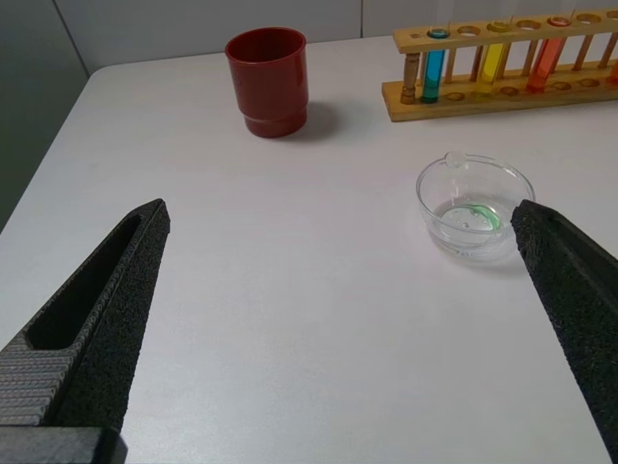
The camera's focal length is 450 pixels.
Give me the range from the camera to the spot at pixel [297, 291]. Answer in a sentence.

From where the picture was taken, the spot at pixel [297, 291] is about 346 mm away.

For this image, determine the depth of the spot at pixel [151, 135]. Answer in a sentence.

Along the camera's viewing axis, the spot at pixel [151, 135] is 505 mm out.

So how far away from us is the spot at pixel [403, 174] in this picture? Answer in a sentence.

The spot at pixel [403, 174] has a depth from the camera of 428 mm.

